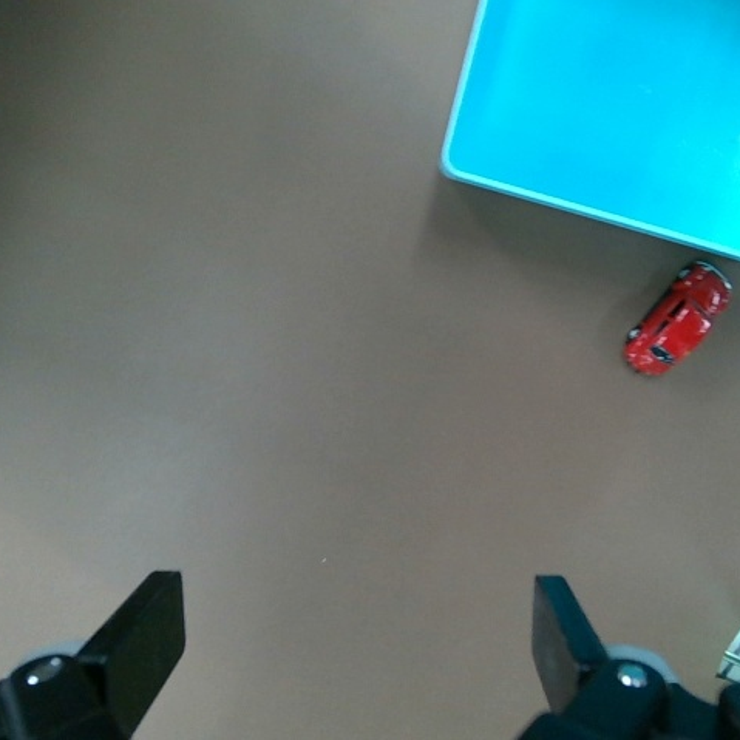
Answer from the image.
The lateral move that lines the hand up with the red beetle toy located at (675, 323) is 22.0 cm to the right.
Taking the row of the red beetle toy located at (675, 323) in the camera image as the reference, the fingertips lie below it.
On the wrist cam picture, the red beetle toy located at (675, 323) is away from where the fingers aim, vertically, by 6.2 cm up.
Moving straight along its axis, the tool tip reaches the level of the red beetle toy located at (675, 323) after 29.5 cm.
